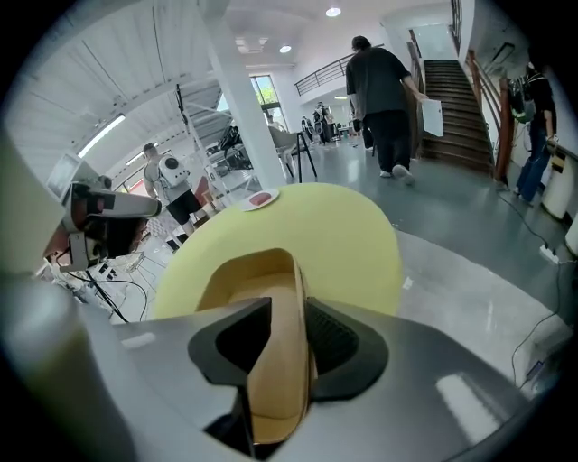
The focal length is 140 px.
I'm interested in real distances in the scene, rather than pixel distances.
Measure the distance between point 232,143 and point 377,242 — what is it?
160.8cm

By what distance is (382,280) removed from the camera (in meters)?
0.150

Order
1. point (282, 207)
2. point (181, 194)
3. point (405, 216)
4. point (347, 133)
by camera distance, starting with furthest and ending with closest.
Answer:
point (347, 133) → point (181, 194) → point (405, 216) → point (282, 207)

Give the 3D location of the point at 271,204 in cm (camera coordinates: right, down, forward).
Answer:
(-5.6, -8.5, 42.1)

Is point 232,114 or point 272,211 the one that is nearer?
point 272,211

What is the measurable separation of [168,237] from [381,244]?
281.4 cm

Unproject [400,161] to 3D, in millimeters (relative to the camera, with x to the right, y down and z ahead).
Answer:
(1056, -658, 996)

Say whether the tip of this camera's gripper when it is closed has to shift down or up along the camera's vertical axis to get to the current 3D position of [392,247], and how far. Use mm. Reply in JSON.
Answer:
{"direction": "up", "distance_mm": 28}

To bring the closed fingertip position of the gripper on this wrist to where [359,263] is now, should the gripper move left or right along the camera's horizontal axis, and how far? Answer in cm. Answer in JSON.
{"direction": "right", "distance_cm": 10.8}

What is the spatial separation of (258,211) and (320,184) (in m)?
0.223

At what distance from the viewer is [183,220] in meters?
1.670

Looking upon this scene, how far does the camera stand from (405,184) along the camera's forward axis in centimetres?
104.1

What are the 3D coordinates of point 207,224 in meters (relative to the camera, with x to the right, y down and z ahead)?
(-0.313, -0.027, 0.476)

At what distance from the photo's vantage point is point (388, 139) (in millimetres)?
994

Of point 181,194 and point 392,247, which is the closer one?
point 392,247

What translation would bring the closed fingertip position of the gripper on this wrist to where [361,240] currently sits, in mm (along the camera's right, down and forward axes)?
(126, -38, 102)

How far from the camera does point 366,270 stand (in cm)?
16.7

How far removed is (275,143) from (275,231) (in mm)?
1444

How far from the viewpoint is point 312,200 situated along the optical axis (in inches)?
14.28

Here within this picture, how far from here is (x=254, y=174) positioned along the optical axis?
1.598 meters

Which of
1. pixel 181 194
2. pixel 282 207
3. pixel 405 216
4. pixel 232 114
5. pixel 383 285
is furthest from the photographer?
pixel 181 194

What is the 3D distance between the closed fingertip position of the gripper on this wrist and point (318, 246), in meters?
0.137

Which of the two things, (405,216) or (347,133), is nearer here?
(405,216)

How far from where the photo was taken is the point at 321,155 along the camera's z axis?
2.875m

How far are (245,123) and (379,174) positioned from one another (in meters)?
1.531

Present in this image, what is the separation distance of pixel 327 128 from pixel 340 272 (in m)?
5.409

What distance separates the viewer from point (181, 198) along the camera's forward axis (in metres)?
1.580
